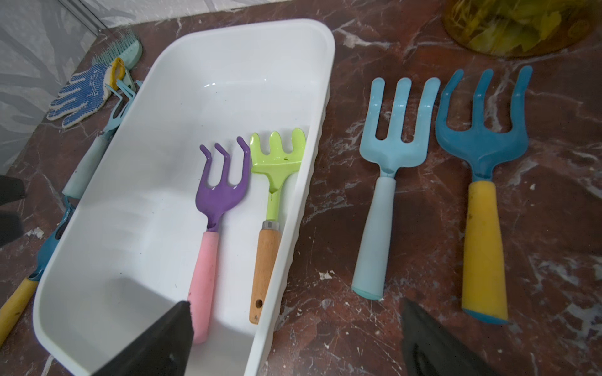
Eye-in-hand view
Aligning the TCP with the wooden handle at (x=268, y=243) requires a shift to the left.
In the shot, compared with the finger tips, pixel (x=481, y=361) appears lower.
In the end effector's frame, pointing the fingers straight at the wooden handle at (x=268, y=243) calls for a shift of 2.7 centimeters left and 5.0 centimeters down.
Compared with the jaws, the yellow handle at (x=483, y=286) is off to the right.
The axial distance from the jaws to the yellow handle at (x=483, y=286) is 4.8 centimeters.
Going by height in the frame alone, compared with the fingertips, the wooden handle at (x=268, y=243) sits higher.
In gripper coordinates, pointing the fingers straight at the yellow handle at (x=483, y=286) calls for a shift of 13.9 centimeters right and 4.1 centimeters down.
